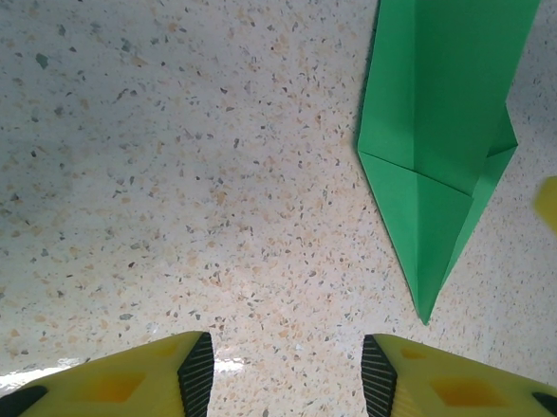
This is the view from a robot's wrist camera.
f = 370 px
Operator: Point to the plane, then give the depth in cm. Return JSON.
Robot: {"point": [435, 130], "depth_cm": 21}
